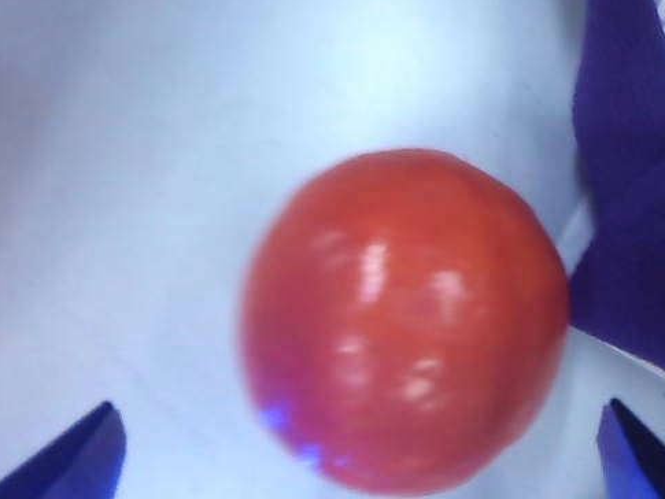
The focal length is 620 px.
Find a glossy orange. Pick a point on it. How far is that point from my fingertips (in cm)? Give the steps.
Where the fingertips would meet: pixel (362, 410), depth ~ 9.6 cm
Glossy orange: pixel (405, 306), depth ~ 12.1 cm
Forward = object depth - fingertip depth = 12.1 - 9.6 = 2.5 cm
Right of the fingertips ~ 0.6 cm
Down from the fingertips ~ -1.0 cm
Straight-line distance = sqrt(forward**2 + right**2 + down**2) = sqrt(2.5**2 + 0.6**2 + (-1.0)**2) = 2.8 cm
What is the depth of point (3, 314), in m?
0.201
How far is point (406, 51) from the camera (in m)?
0.206
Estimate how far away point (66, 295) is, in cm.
20.1
